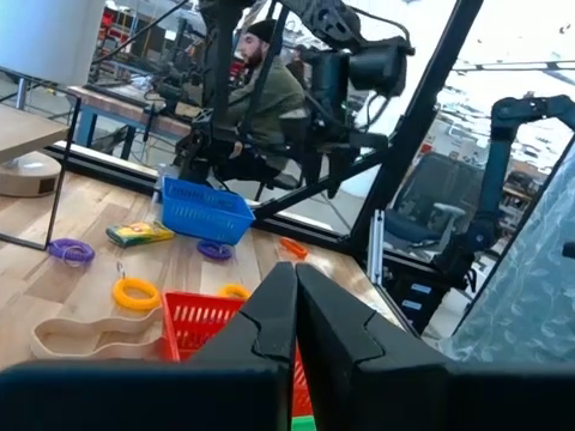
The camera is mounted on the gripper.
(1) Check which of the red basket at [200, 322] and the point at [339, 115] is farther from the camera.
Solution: the point at [339, 115]
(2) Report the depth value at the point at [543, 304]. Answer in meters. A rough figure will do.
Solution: 1.98 meters
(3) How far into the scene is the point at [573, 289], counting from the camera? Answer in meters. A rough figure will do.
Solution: 1.87 meters
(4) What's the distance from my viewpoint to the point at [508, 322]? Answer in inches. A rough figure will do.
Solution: 83 inches
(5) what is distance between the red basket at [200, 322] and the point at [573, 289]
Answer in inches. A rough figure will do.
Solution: 81 inches
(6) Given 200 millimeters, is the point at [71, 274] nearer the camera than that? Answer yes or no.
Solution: no
